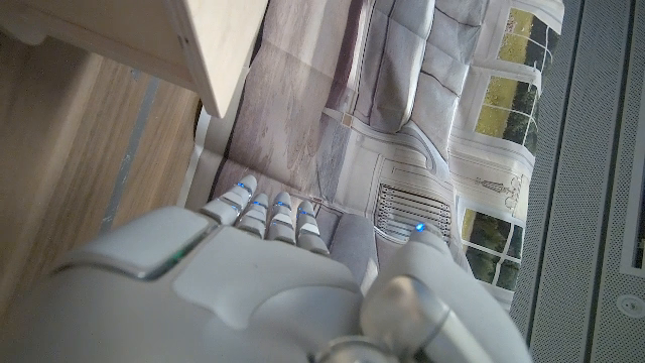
Depth estimate for pixel <536, 312>, please.
Answer:
110.0 cm
Tell me how far into the scene pixel <346, 186> sits, measured from the camera.
Answer:
52.1 cm
How far away does pixel <380, 119> sit from the point where this was shot?
Answer:
55.3 cm
